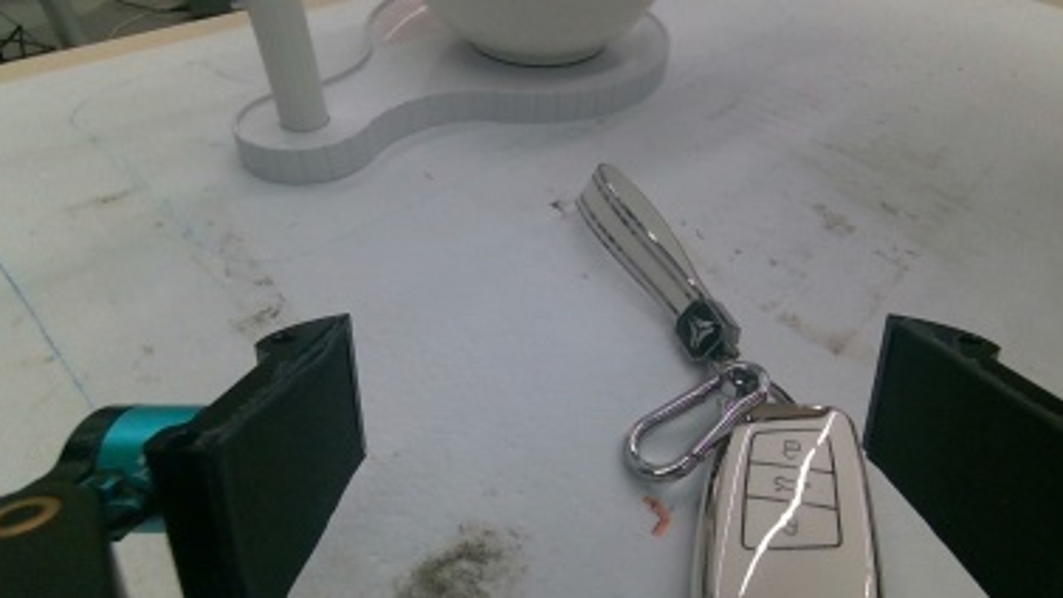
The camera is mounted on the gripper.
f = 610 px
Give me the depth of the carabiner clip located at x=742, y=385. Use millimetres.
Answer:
Approx. 174 millimetres.
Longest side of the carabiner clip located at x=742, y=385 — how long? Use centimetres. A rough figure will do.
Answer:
Approx. 5 centimetres.
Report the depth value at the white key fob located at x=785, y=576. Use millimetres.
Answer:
Approx. 137 millimetres.
